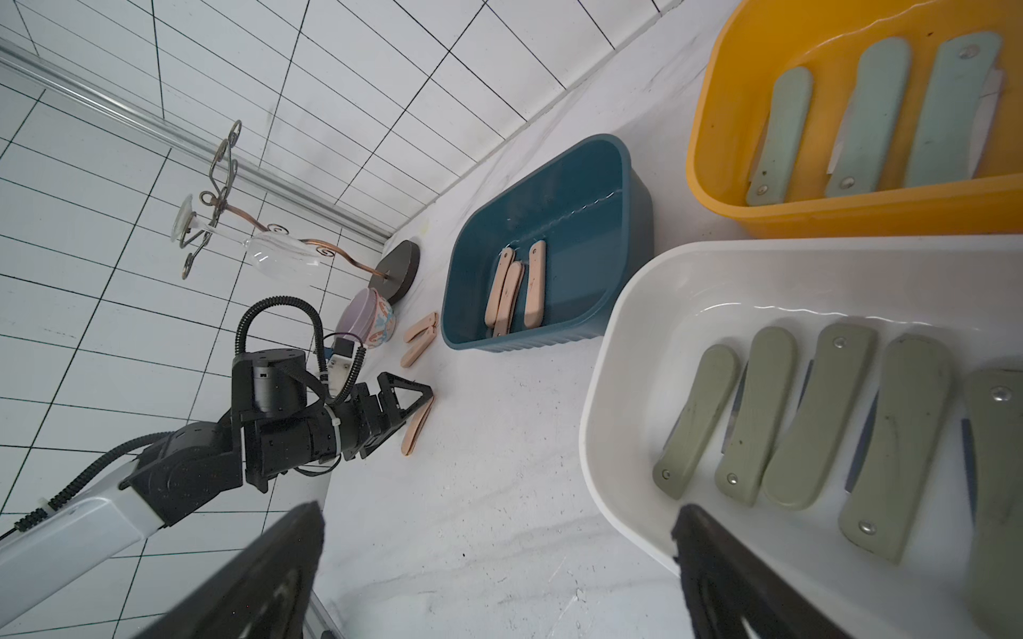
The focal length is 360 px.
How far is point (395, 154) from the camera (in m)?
0.672
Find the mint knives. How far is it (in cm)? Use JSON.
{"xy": [876, 117], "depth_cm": 20.7}
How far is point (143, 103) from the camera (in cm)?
64.4
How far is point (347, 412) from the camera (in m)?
0.441
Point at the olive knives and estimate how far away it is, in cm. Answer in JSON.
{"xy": [801, 420], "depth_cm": 19.6}
